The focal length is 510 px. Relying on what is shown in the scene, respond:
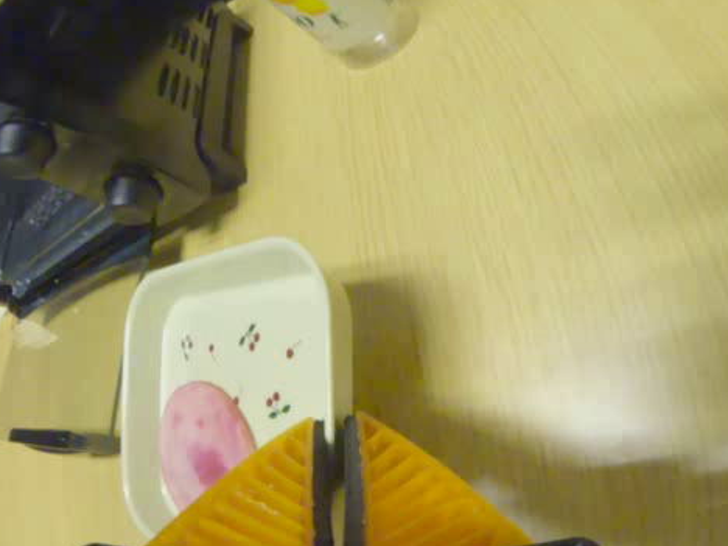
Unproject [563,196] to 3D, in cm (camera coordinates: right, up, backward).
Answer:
(8.2, 3.4, -19.0)

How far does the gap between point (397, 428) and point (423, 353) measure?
0.038 meters

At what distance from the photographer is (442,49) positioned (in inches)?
9.89

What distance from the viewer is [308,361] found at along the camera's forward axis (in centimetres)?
18.1

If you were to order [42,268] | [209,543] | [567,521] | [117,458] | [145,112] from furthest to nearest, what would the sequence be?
[42,268], [117,458], [145,112], [567,521], [209,543]

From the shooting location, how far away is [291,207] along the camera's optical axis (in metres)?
0.283

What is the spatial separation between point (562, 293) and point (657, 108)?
3.85 inches

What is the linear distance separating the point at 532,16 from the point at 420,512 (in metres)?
0.257

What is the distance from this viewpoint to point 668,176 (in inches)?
6.49

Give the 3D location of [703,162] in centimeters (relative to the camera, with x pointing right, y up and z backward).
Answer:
(13.3, 4.4, -15.7)

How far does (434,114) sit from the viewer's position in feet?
0.793

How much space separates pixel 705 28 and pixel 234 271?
0.249 m

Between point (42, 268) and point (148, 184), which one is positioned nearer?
point (148, 184)

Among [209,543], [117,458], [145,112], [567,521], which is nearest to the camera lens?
[209,543]

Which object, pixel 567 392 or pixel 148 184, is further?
pixel 148 184

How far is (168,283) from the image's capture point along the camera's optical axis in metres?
0.225

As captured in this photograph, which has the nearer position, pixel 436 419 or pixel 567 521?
pixel 567 521

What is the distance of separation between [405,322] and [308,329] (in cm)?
4.9

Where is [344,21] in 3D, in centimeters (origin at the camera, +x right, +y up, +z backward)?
(-0.9, 15.6, -24.2)

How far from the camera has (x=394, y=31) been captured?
0.847 ft

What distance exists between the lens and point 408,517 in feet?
0.323

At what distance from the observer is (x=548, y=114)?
20.4 cm

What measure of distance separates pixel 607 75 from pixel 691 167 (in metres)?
0.064
